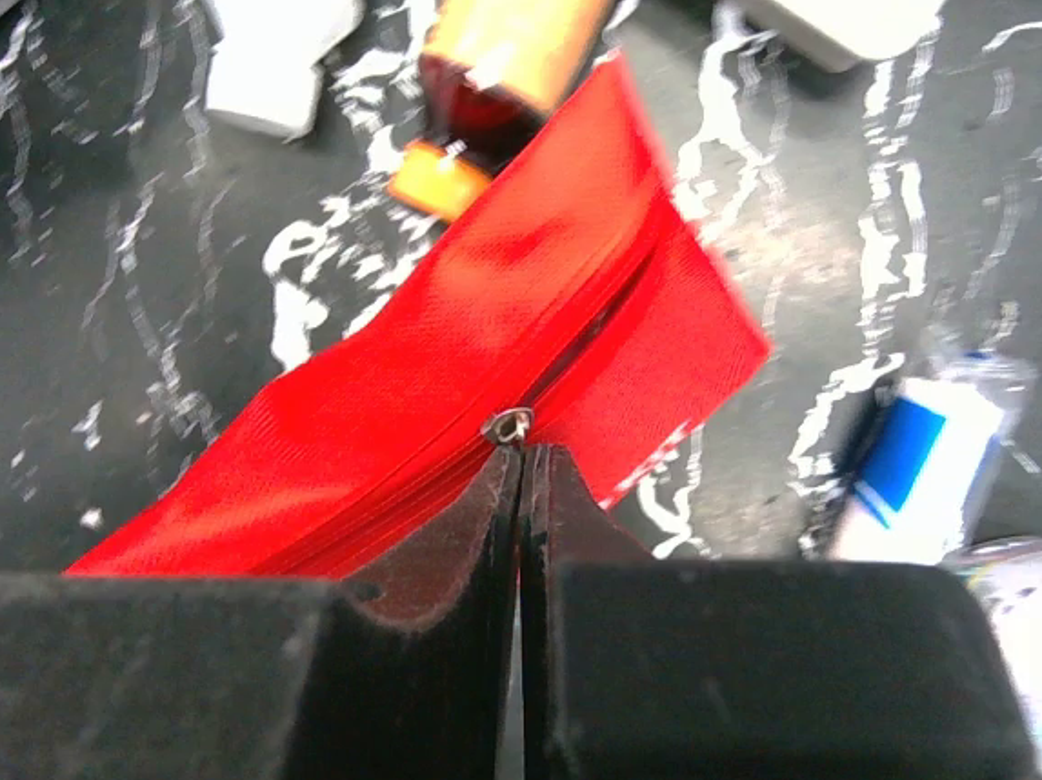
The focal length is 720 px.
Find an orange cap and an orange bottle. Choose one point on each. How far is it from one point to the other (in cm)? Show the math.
Orange cap: at (440, 184), depth ≈ 20.7 cm
Orange bottle: at (524, 8), depth ≈ 19.3 cm
Offset in the image plane ≈ 5.1 cm
Depth offset = 20.7 − 19.3 = 1.4 cm
Straight-line distance = √(offset in the image plane² + depth offset²) = √(5.1² + 1.4²) = 5.3 cm
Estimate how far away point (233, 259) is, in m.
0.25
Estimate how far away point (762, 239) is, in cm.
23.7
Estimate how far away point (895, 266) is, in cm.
23.6
